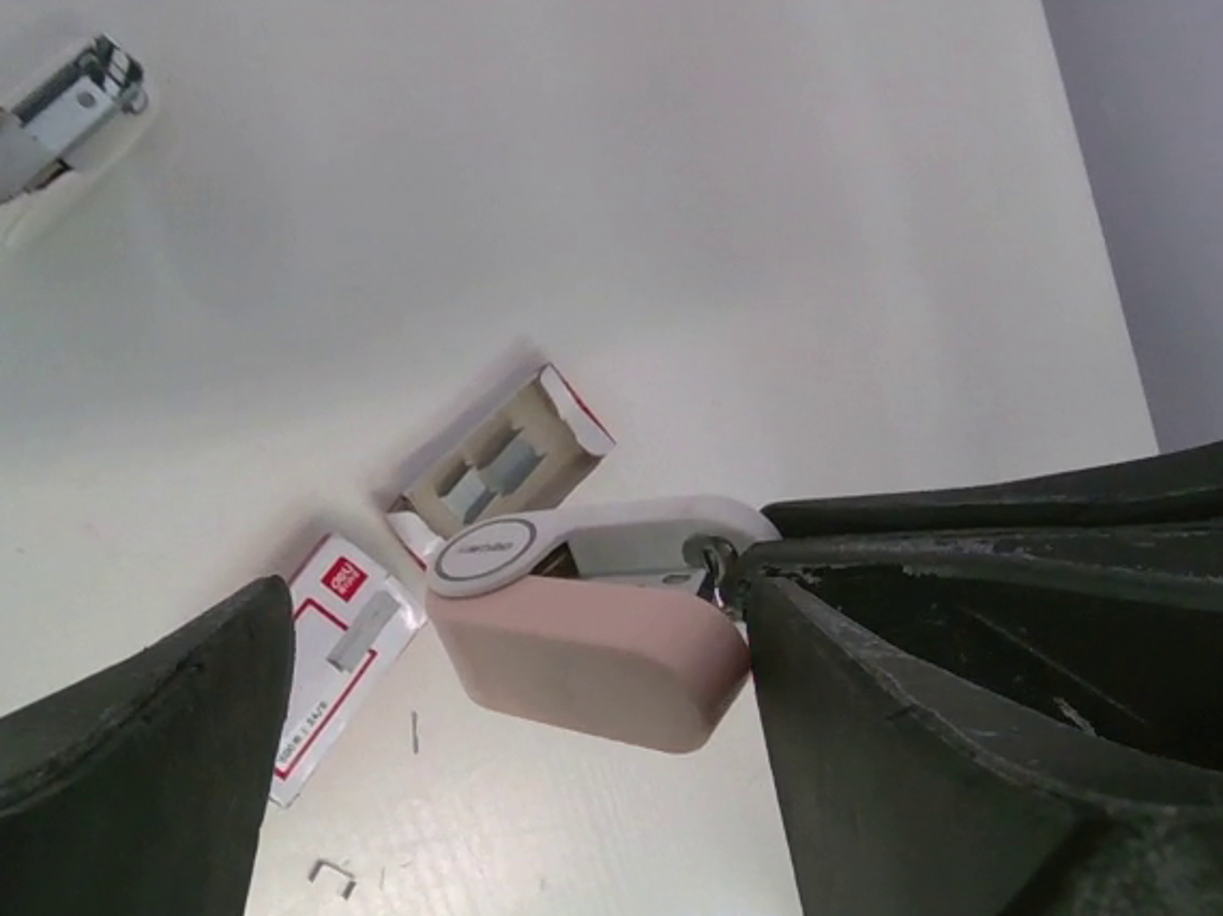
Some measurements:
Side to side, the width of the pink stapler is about 4.1cm.
